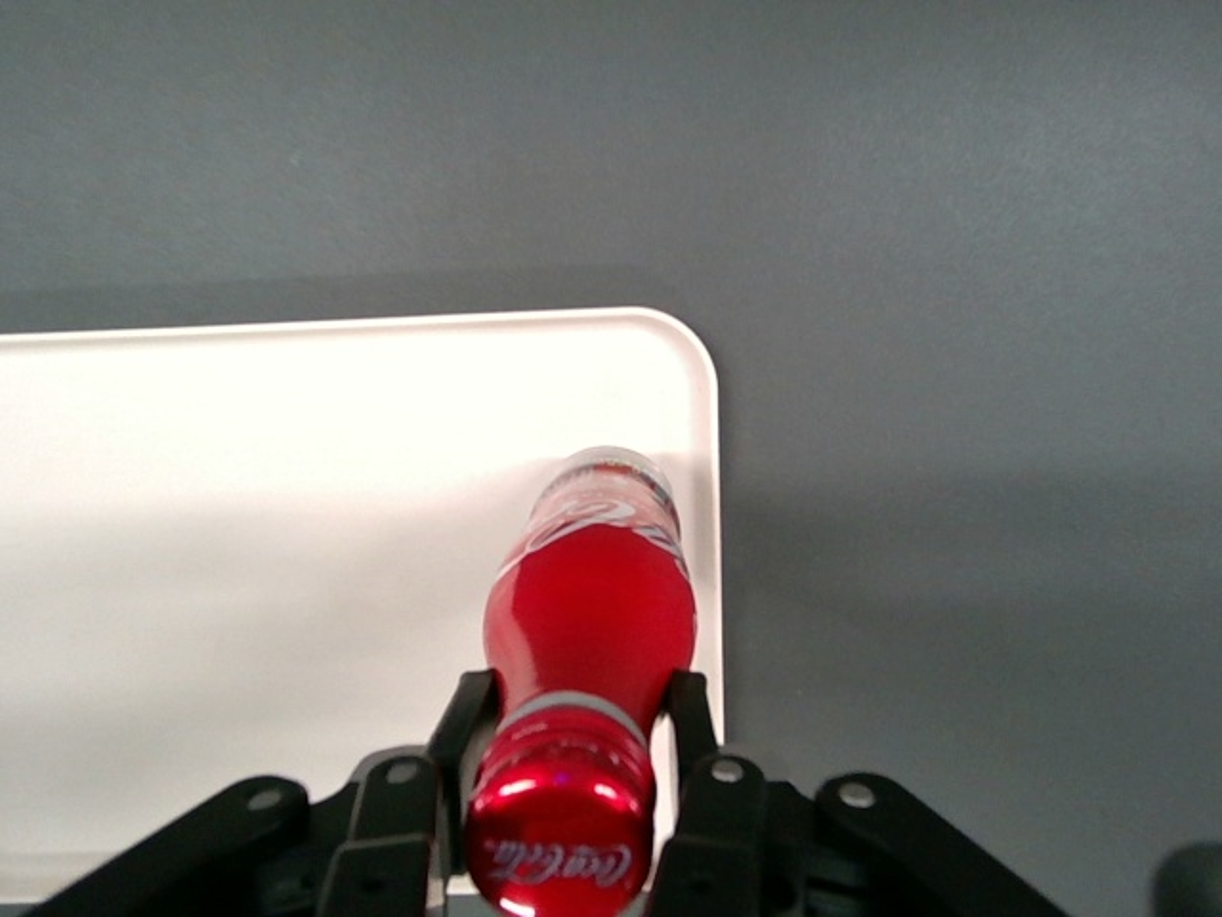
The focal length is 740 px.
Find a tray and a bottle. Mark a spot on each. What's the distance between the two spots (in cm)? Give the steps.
Tray: pixel (260, 520), depth: about 32.7 cm
Bottle: pixel (592, 602), depth: about 15.2 cm
Offset across the image: about 15.5 cm
Depth offset = 32.7 - 15.2 = 17.5 cm
Distance = sqrt(offset across the image^2 + depth offset^2) = sqrt(15.5^2 + 17.5^2) = 23.4 cm
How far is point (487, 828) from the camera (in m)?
0.108
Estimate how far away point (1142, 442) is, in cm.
31.9
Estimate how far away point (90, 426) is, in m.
0.321
